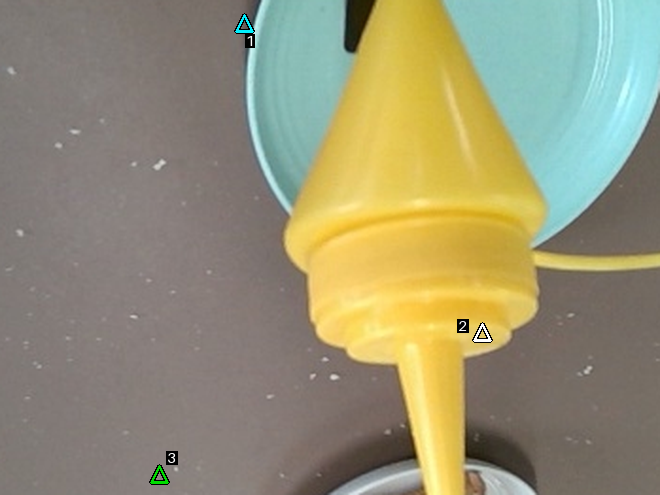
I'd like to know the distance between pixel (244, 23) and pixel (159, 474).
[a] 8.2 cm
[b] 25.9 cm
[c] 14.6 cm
[b]

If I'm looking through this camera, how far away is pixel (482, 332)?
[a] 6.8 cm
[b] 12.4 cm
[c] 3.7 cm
[b]

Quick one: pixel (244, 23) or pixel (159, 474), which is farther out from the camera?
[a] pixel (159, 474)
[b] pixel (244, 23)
[a]

